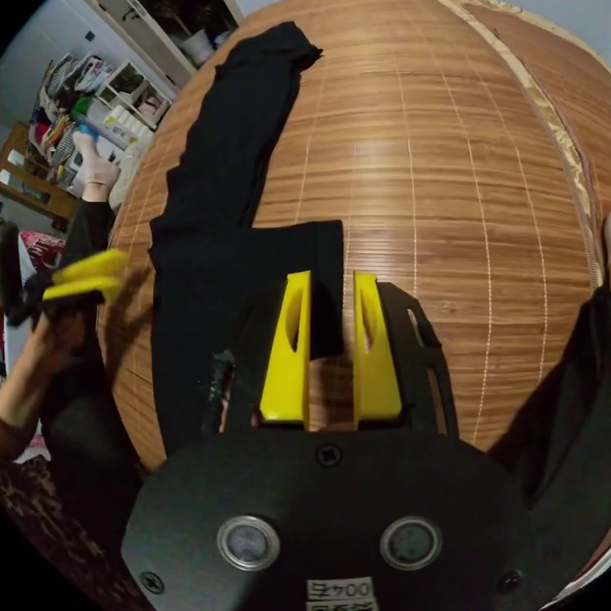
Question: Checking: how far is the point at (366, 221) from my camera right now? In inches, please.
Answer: 8.0 in

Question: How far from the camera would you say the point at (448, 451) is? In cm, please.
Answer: 4.3 cm

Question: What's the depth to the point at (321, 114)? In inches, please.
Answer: 9.3 in

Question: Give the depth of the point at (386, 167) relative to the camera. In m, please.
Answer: 0.200 m

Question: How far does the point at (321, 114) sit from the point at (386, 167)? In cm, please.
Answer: 13.8 cm

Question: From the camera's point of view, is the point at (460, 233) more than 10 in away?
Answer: no

